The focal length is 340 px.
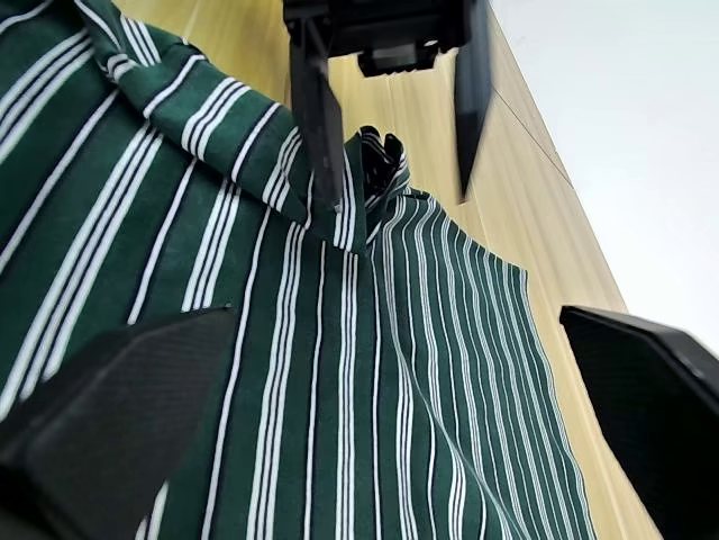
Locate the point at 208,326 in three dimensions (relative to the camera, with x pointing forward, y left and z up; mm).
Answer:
(83, 38, -9)

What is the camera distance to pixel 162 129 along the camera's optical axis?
16.1cm

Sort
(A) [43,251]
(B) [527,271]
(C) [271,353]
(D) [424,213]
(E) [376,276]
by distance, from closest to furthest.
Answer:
1. (A) [43,251]
2. (C) [271,353]
3. (E) [376,276]
4. (D) [424,213]
5. (B) [527,271]

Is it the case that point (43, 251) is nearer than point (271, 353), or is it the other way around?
point (43, 251)

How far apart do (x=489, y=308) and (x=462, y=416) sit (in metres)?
0.14

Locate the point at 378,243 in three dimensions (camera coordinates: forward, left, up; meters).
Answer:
(0.252, -0.010, 0.033)

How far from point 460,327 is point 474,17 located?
21.1 centimetres

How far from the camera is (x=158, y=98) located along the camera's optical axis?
0.530 ft

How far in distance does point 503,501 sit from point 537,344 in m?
0.20

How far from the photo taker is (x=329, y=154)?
15.1 centimetres

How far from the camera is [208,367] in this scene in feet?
0.28

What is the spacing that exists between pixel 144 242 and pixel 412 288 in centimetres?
17.9

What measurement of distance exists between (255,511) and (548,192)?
0.72m

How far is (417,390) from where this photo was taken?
20.9 cm

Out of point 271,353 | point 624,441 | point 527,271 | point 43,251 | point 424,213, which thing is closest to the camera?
point 624,441

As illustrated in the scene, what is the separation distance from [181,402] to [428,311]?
0.21m

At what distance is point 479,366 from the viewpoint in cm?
28.5

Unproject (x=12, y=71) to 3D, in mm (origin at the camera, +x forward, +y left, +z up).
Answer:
(125, 134, 83)

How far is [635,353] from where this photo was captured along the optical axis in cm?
6.9

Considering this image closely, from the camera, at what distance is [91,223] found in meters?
0.13

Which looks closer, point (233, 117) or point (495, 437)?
point (233, 117)

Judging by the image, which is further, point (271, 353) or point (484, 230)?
point (484, 230)

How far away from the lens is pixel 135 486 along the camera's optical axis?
6.3 cm
